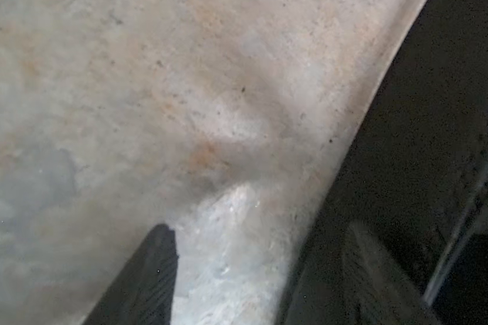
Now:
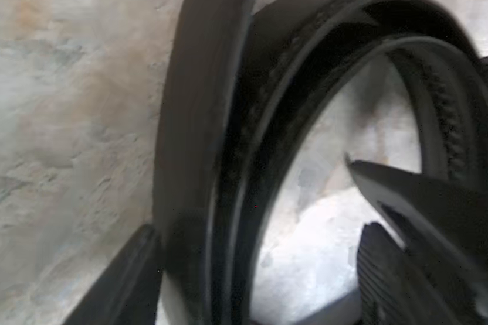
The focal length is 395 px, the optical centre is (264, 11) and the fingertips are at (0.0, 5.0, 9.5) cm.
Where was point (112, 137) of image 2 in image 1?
[227, 276]
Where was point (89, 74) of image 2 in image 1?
[230, 214]
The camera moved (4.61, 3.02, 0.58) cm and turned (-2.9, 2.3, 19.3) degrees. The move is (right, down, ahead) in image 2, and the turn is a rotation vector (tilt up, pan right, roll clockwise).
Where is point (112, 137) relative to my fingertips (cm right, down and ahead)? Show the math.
Same point in image 1: (227, 276)
Lens distortion: small
Corrected for the turn = (227, 276) rotated by (2.9, -2.3, -19.3) degrees = (296, 248)
Shift in x = 296 - 112 = 184 px
Pixels from centre = 296 - 264 = 32 px
Depth = (focal length · move right - pixels from centre · move ahead) / shift = (395 · 4.61 - 32 · 0.58) / 184 = (1820.95 - 18.56) / 184 = 1802.39 / 184 = 9.8 cm
Right of the camera ≈ -3.7 cm
Down from the camera ≈ 2.9 cm
From the fingertips = (right, down, depth) - fingertips = (-3.7, 2.9, 9.8) - (0.0, 5.0, 9.5) = (-3.7, -2.1, 0.3) cm
Between the fingers? maybe
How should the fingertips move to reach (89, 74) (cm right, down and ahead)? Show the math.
Same point in image 1: (230, 214)
Lens distortion: small
Corrected for the turn = (230, 214) rotated by (2.9, -2.3, -19.3) degrees = (280, 192)
Shift in x = 280 - 89 = 191 px
Pixels from centre = 280 - 264 = 16 px
Depth = (focal length · move right - pixels from centre · move ahead) / shift = (395 · 4.61 - 16 · 0.58) / 191 = (1820.95 - 9.28) / 191 = 1811.67 / 191 = 9.5 cm
Right of the camera = (x - centre x) · depth / focal length = (89 - 264) · 9.5 / 395 = -4.2 cm
Down from the camera = (y - centre y) · depth / focal length = (74 - 11) · 9.5 / 395 = 1.5 cm
From the fingertips = (right, down, depth) - fingertips = (-4.2, 1.5, 9.5) - (0.0, 5.0, 9.5) = (-4.2, -3.5, 0.0) cm
Between the fingers? no
